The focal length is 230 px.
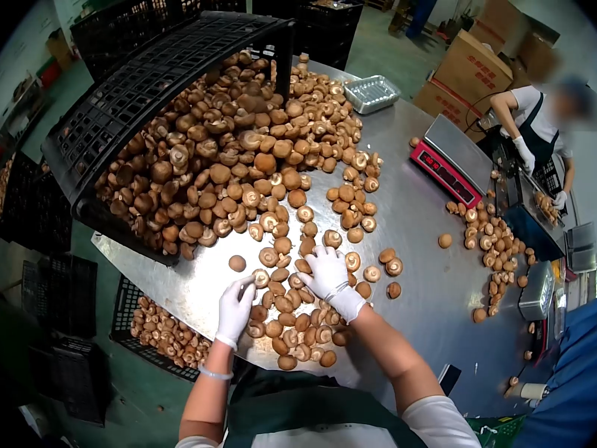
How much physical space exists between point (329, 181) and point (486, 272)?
0.655 metres

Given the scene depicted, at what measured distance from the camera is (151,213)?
46.2 centimetres

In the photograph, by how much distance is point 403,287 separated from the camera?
550mm

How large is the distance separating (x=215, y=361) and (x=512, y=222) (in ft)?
3.732

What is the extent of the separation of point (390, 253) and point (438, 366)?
0.384m

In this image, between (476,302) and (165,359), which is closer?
(476,302)

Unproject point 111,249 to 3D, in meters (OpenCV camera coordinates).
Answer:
(-0.564, 0.073, 0.518)

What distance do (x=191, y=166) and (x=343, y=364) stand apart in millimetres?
599

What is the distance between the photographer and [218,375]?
0.341 m

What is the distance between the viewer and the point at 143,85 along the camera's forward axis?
276mm

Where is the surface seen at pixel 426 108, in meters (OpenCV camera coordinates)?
(1.211, -1.117, 1.749)

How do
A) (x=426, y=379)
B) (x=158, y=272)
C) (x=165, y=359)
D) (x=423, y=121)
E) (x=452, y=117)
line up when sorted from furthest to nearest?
(x=452, y=117)
(x=423, y=121)
(x=165, y=359)
(x=158, y=272)
(x=426, y=379)

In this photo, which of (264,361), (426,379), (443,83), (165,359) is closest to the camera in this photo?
(426,379)

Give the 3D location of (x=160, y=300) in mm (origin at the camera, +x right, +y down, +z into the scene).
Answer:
(-355, 193, 489)

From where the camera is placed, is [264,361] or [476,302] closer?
[264,361]

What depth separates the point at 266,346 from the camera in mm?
484

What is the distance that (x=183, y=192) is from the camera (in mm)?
486

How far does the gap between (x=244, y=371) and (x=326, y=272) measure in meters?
0.702

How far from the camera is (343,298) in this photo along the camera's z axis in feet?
1.385

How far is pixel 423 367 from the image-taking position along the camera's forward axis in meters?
0.290

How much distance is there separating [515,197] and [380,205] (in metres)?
0.616

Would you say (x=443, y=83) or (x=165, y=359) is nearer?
(x=165, y=359)

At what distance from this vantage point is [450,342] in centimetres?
49.9
